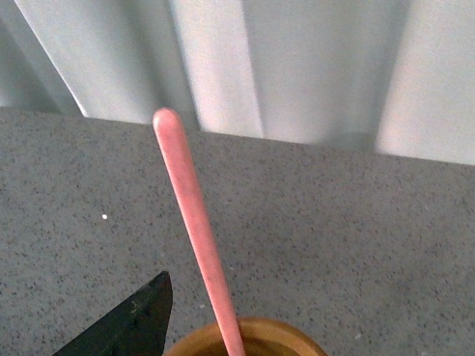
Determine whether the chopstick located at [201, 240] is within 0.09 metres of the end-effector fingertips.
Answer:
Yes.
